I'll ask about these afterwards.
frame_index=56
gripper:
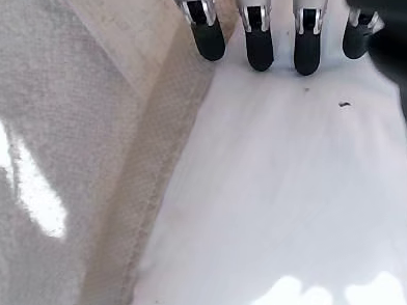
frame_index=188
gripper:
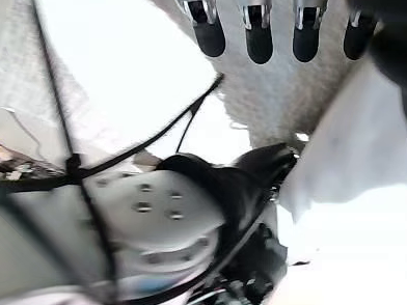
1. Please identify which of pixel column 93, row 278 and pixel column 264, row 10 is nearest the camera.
Pixel column 93, row 278.
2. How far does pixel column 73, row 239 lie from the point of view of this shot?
8.5 centimetres.
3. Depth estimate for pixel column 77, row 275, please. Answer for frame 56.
19.7 centimetres.
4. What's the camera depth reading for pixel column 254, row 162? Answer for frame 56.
16.6 centimetres.
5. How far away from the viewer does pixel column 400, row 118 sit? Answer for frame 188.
14.6 centimetres.
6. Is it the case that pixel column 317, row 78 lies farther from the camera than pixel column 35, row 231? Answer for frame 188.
Yes.
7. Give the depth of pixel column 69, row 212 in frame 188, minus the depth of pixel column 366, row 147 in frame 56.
-6.1 centimetres.
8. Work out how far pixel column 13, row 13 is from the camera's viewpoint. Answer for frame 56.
21.5 centimetres.
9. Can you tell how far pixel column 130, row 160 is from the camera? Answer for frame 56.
19.4 centimetres.
